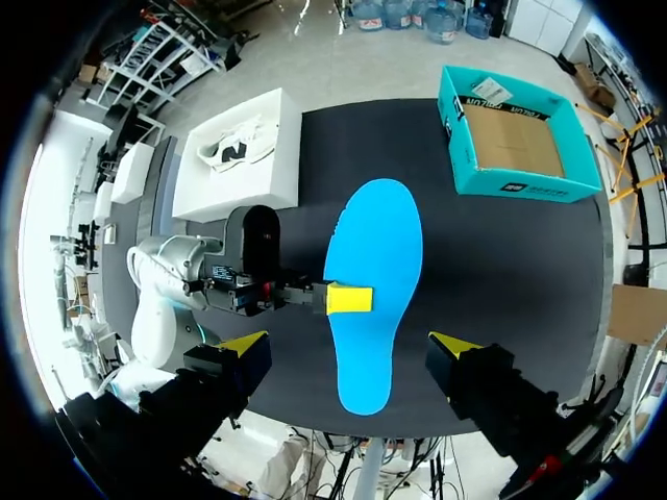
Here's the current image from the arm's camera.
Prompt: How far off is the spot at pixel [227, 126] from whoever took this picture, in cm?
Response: 50.0

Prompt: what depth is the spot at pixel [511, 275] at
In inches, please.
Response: 16.8

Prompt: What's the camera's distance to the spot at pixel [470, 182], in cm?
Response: 37.9

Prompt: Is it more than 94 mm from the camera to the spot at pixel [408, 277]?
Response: yes

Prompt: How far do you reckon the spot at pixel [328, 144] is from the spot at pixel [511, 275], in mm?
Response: 578

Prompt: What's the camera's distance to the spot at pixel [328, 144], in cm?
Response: 53.1

